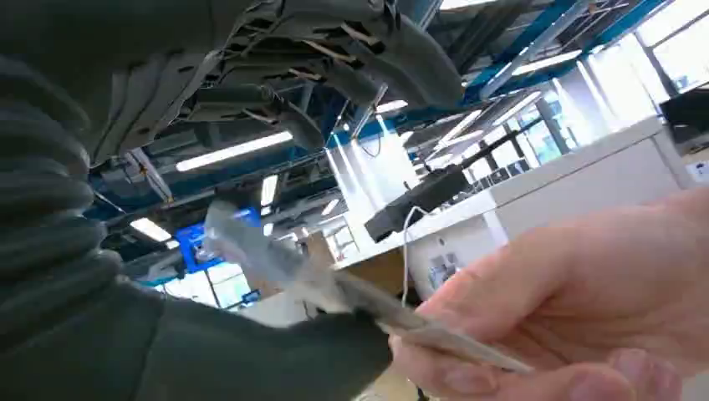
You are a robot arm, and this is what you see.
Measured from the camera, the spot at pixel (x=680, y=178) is 0.290 metres away.
